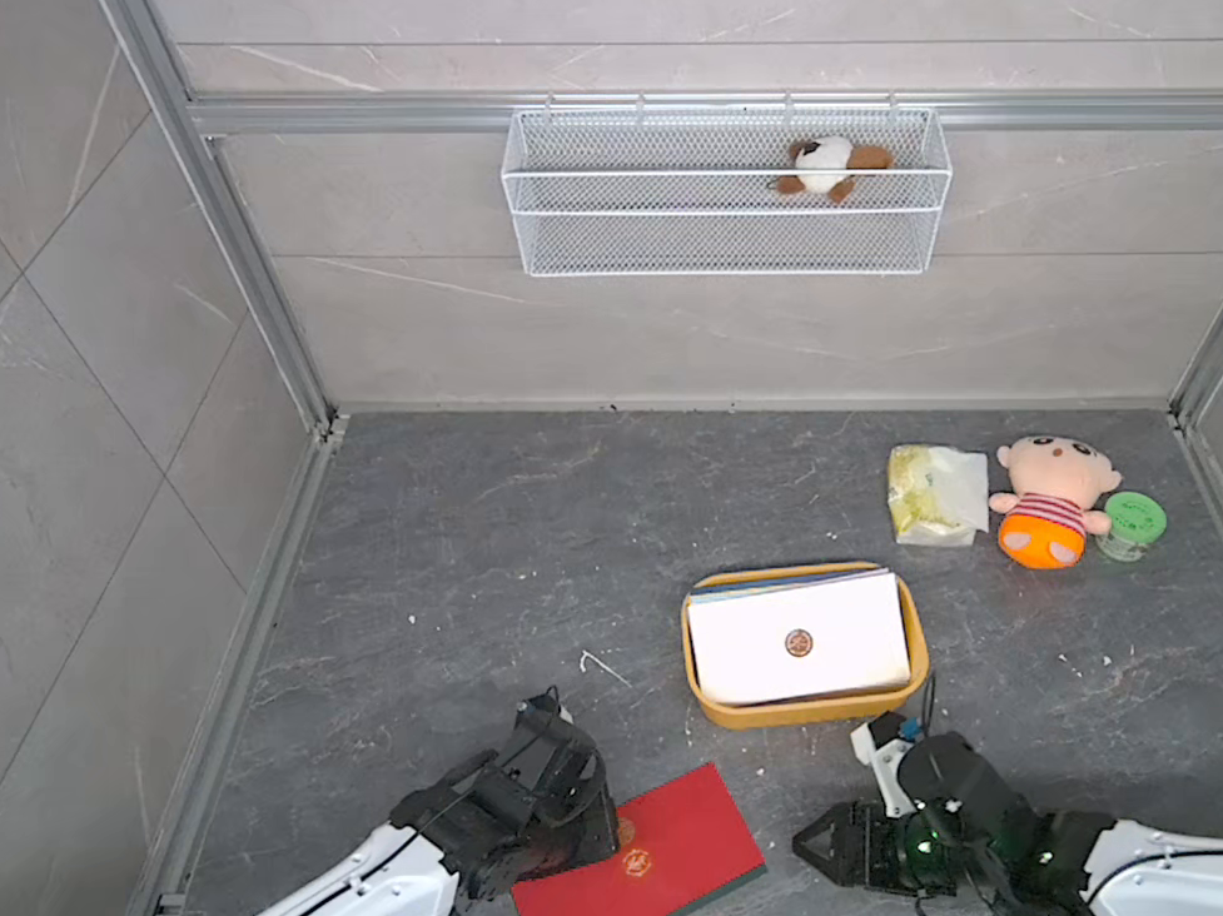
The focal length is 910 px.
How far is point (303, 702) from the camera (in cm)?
96.4
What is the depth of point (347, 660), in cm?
99.0
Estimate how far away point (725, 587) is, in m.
0.964
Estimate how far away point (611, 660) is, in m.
0.990
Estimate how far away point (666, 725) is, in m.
0.945
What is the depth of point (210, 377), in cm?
102.5
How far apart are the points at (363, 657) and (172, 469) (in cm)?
27.6
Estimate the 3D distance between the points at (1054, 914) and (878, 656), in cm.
35.9
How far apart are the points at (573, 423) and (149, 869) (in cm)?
67.4
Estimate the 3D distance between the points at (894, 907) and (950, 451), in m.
0.542
